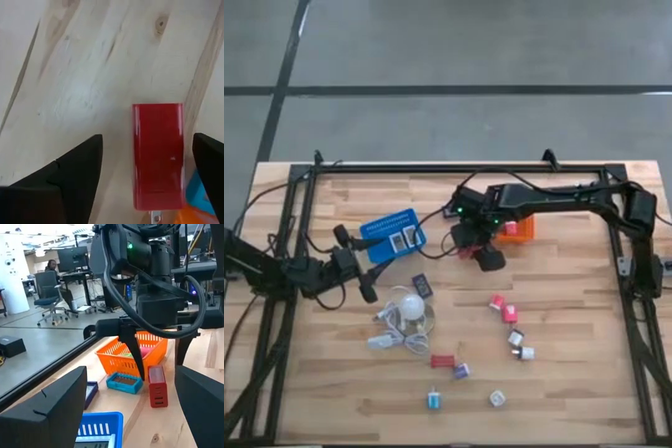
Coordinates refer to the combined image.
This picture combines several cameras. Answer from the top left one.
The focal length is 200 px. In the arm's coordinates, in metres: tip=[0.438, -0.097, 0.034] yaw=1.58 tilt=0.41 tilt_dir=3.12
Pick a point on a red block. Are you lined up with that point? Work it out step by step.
Red block: pixel (159, 156)
Where the gripper would land: (153, 145)
Gap right in the picture: about 0.002 m
Gap up in the picture: about -0.005 m
Picture right, in the arm's axes = (cos(yaw), sin(yaw)) = (cos(1.58), sin(1.58)) = (-0.009, 1.000)
Picture up, in the arm's axes = (-sin(yaw), cos(yaw)) = (-1.000, -0.009)
Move = gap right * picture right + gap up * picture up = 0.002 * (-0.009, 1.000) + (-0.005) * (-1.000, -0.009) = (0.005, 0.002) m
New position = tip + move = (0.438, -0.097) + (0.005, 0.002) = (0.443, -0.095) m
Length of the move = sqrt(0.005^2 + 0.002^2) = 0.005 m
Lined up (within 0.02 m)? 0.005 < 0.02, so yes
